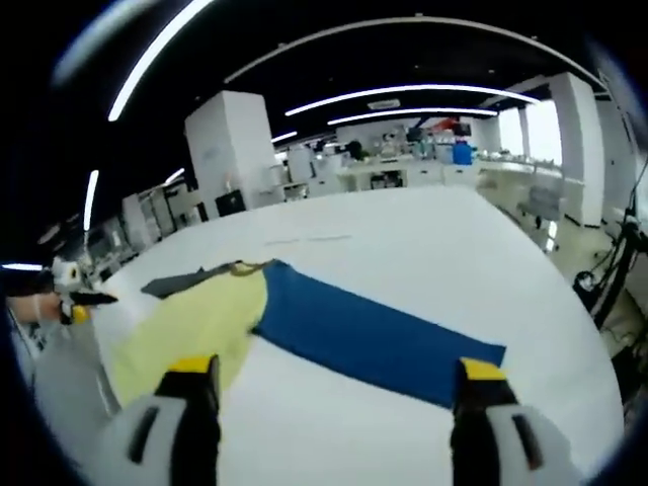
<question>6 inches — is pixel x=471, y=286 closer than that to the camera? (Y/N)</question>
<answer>N</answer>
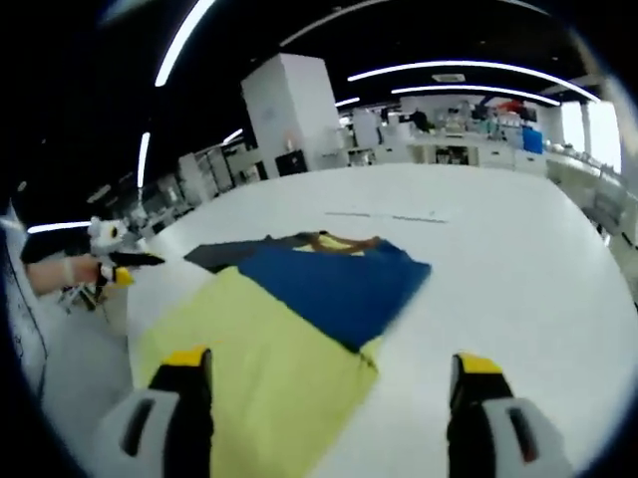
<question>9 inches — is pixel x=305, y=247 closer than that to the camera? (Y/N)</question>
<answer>N</answer>
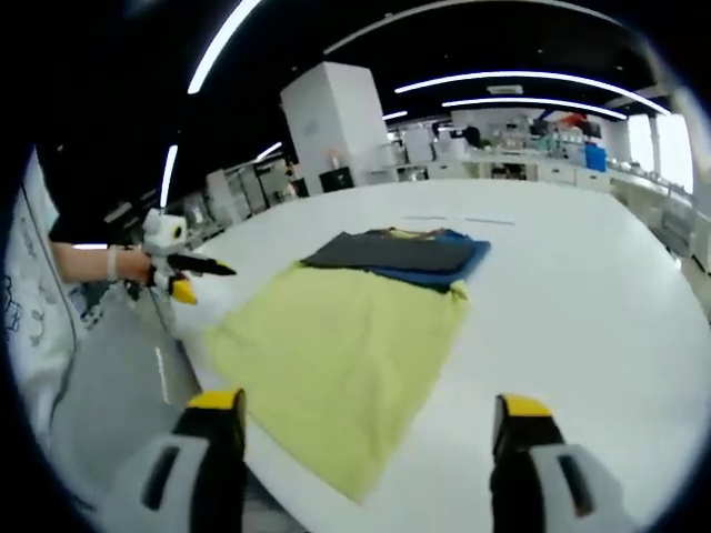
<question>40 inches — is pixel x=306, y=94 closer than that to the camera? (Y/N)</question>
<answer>N</answer>
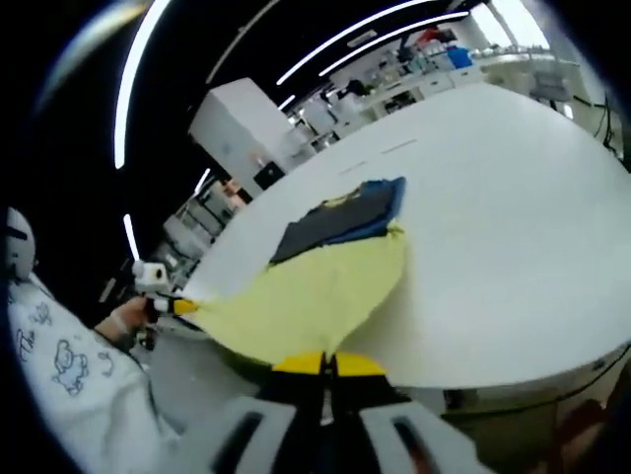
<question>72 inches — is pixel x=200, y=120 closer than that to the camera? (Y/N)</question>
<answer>N</answer>
